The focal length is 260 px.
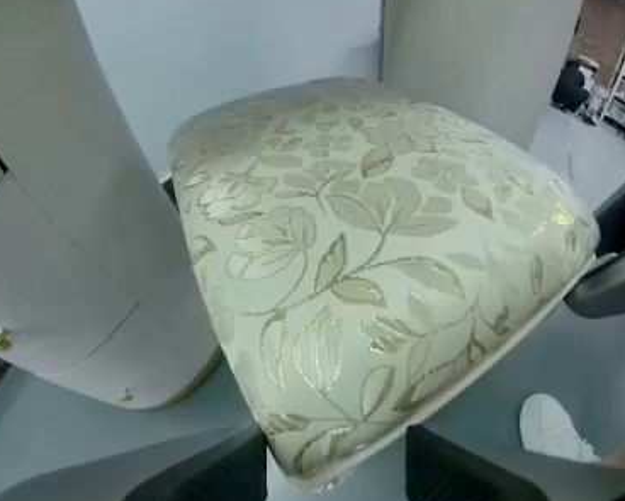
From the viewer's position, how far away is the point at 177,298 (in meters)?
0.43

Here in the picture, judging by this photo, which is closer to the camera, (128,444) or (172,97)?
(128,444)

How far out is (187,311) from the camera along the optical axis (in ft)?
1.45

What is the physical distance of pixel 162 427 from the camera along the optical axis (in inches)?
16.17

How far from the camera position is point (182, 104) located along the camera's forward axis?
2.832 feet

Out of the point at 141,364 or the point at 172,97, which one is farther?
the point at 172,97

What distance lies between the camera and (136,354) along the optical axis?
37.1 centimetres

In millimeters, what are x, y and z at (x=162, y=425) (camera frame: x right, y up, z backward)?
(-321, -342, -413)

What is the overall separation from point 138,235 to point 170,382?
28.3 centimetres

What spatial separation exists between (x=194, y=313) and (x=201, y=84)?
2.846ft

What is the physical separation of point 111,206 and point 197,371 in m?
0.34

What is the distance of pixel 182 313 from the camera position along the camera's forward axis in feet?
1.42

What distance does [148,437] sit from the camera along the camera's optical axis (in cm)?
39.5

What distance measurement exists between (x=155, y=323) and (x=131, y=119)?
0.75 m

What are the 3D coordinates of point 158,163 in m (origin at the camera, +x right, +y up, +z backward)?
(-0.567, 0.337, -0.898)

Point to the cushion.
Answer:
(364, 264)

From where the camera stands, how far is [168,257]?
0.41m
